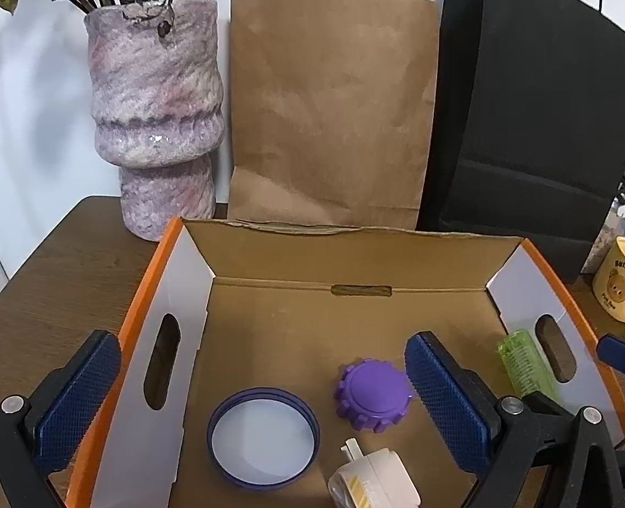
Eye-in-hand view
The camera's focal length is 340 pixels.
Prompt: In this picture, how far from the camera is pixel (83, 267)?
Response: 28.1 cm

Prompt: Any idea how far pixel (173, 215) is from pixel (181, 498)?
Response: 25.3 cm

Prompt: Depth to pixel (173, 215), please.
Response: 31.0 cm

